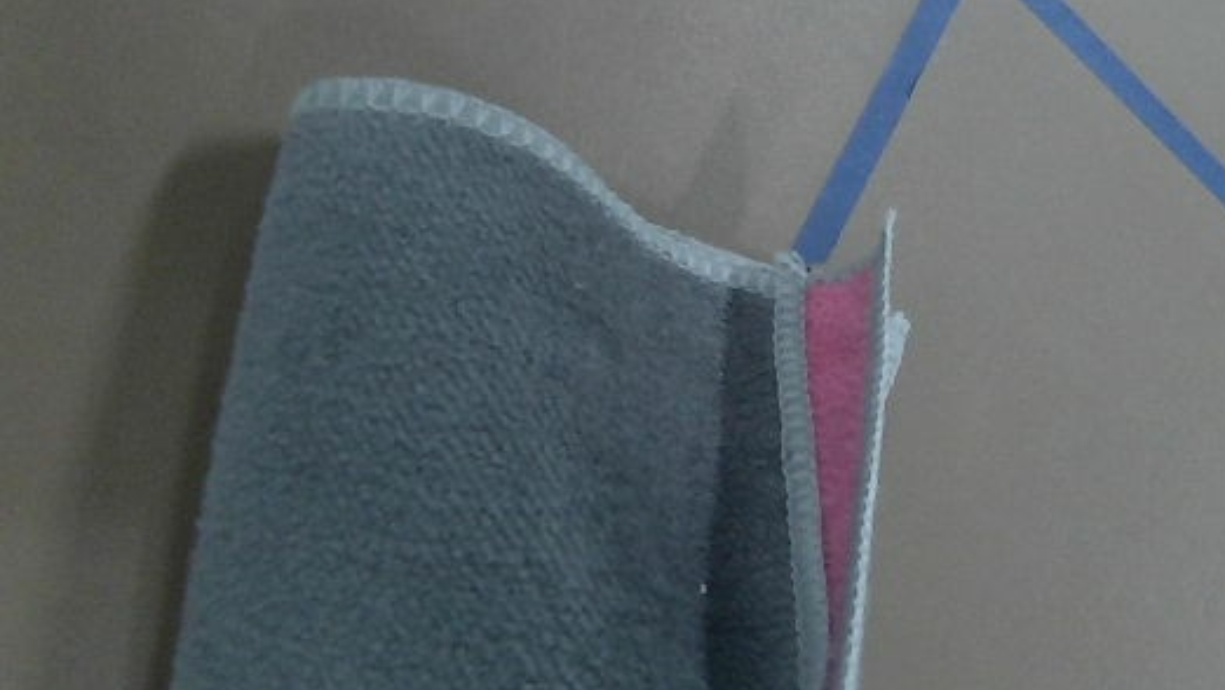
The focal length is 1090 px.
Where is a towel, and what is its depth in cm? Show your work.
Pixel: (508, 550)
Edge pixels: (216, 434), (850, 521)
Size in the image = √((850 - 216)² + (521 - 434)²) = 640 px
True size ≈ 10.9 cm
Depth = focal length · true size / size in the image = 1090 · 10.9 / 640 = 18.6 cm
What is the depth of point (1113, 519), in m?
0.299
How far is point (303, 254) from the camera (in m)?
0.185
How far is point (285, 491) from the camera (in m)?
0.179
